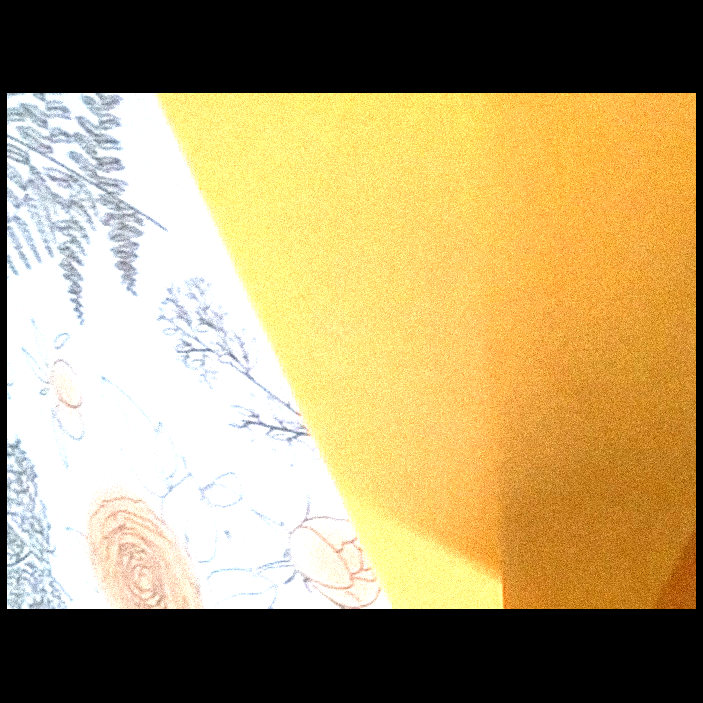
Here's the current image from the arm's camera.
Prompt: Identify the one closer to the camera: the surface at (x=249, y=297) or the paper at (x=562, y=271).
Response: The paper at (x=562, y=271).

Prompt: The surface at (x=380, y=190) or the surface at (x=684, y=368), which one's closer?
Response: The surface at (x=684, y=368).

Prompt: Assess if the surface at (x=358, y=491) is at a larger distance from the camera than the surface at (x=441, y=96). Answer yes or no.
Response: Yes.

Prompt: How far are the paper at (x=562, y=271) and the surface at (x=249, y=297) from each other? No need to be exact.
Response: 52 mm.

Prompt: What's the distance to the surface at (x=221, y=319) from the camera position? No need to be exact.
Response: 128 mm.

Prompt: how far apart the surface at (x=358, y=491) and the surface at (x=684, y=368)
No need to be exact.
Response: 53 mm.

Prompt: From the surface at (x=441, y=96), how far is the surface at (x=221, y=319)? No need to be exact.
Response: 54 mm.

